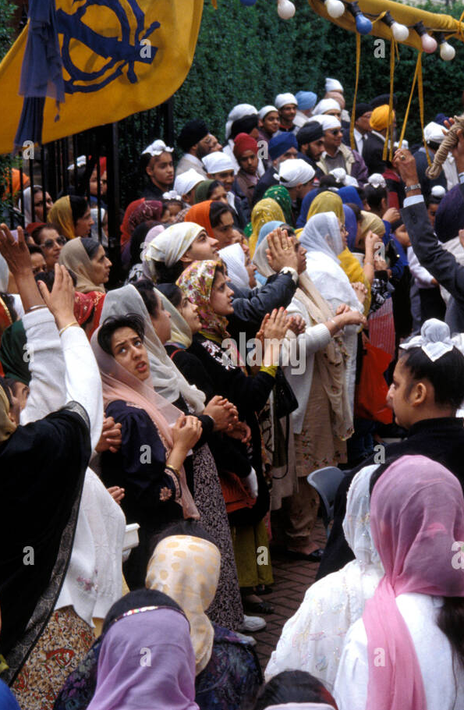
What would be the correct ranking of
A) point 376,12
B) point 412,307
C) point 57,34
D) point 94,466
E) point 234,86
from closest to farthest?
1. point 94,466
2. point 57,34
3. point 376,12
4. point 412,307
5. point 234,86

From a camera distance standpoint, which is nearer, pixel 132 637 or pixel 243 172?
pixel 132 637

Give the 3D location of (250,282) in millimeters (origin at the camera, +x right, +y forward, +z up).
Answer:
(112, 6626, 432)

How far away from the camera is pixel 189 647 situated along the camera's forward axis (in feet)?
7.84

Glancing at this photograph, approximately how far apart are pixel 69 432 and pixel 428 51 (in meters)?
5.82

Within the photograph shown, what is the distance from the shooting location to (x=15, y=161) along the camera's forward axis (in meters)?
8.64

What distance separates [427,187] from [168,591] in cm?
976

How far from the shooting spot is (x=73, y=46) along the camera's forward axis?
18.7 ft

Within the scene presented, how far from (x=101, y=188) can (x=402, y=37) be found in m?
3.29

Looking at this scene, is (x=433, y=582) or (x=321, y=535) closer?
(x=433, y=582)

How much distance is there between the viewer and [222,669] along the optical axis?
285 centimetres

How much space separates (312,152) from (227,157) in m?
1.62

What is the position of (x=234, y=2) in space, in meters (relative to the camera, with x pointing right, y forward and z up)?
(0.04, 16.51, 5.16)

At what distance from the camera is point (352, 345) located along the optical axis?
6944 millimetres

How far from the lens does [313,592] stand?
2802 millimetres

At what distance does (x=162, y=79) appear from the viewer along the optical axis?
20.8ft

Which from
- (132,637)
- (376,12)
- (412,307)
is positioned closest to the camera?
(132,637)

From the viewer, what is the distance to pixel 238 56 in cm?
1657

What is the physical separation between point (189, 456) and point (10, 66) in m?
2.11

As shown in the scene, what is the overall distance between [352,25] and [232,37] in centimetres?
890

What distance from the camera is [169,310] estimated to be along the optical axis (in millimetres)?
5160

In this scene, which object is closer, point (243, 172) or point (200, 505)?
point (200, 505)

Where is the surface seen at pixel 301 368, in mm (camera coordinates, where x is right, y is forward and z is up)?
(401, 6418, -79)
